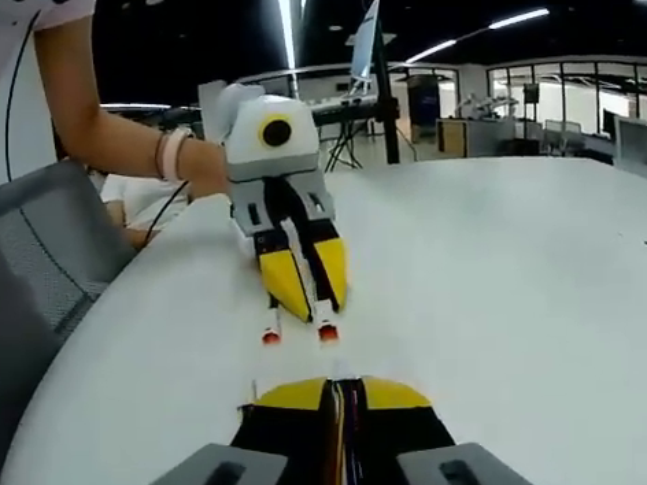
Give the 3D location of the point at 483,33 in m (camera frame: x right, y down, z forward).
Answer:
(2.923, -4.011, 3.789)

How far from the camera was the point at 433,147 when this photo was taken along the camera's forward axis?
520.4 cm

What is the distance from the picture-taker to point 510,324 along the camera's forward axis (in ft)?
0.468

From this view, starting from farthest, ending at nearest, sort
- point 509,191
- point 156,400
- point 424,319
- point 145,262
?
1. point 509,191
2. point 145,262
3. point 424,319
4. point 156,400

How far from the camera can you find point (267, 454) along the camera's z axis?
56mm

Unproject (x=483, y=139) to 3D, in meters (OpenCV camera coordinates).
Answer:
(2.688, -1.800, 4.188)

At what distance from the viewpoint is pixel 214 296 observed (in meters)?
0.221

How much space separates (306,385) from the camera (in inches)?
4.02

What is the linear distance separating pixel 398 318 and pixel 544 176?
0.536m

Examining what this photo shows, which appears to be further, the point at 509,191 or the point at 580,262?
the point at 509,191

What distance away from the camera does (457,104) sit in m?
5.258

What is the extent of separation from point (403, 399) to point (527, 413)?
0.066m

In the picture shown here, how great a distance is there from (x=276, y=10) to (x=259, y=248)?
176.86 inches

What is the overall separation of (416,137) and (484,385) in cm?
612.3

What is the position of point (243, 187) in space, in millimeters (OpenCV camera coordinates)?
(-67, -46, 233)

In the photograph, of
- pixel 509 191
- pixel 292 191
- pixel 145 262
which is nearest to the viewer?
pixel 292 191

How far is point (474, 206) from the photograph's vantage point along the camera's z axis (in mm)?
333

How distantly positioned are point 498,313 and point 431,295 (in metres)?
0.048

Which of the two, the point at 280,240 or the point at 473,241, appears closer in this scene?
the point at 280,240

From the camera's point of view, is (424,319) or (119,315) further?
(119,315)

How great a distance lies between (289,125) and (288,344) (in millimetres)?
157

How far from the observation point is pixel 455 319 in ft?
0.518

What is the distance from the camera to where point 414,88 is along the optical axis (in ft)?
17.057
